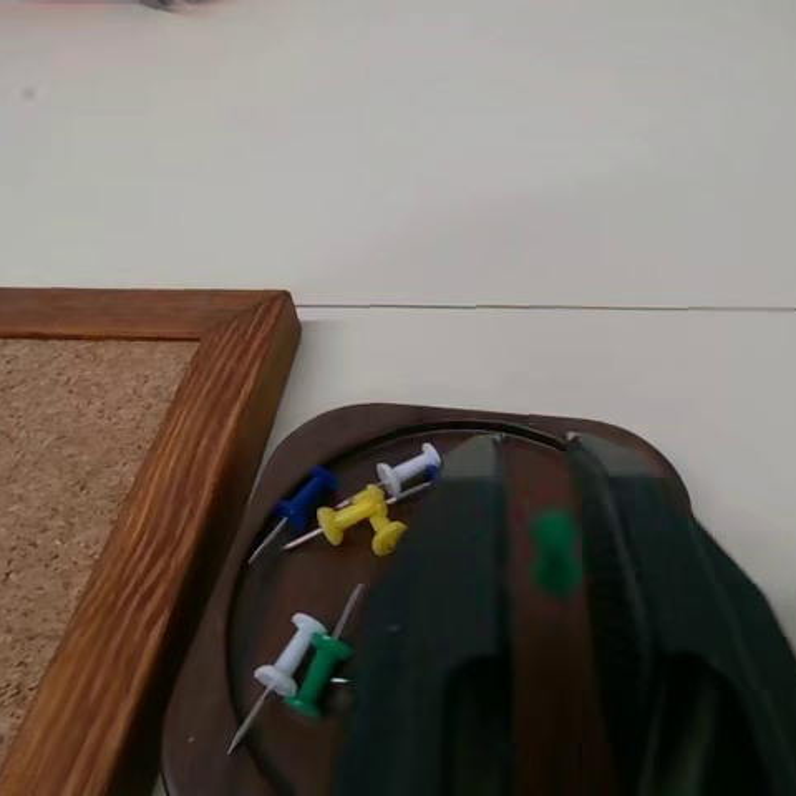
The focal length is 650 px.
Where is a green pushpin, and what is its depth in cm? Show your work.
Pixel: (330, 650)
Opposite edges: (299, 712), (363, 584)
Size in the image = sqrt((363 - 299)^2 + (712 - 584)^2) = 143 px
Physical size ≈ 2.5 cm
Depth = focal length * physical size / size in the image = 650 * 2.5 / 143 = 11.4 cm
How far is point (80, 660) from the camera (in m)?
0.114
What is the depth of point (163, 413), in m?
0.156
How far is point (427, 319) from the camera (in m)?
0.193
